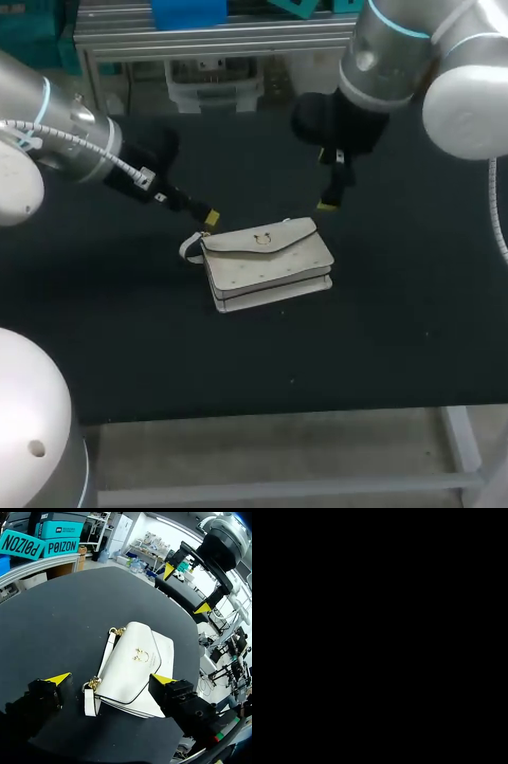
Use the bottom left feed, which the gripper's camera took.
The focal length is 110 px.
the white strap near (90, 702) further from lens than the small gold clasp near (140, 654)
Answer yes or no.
no
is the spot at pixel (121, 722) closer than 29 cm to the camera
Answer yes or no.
yes
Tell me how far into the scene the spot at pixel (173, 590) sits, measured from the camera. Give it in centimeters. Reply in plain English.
Seen from the camera, the spot at pixel (173, 590) lies at a depth of 93.1 cm.
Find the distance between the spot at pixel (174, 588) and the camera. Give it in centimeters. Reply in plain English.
In this image, the depth of the spot at pixel (174, 588) is roughly 93.1 cm.
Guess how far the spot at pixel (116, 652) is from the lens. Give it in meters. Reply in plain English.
From the lens, the spot at pixel (116, 652) is about 0.212 m away.
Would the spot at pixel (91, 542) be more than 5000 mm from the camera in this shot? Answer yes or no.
no
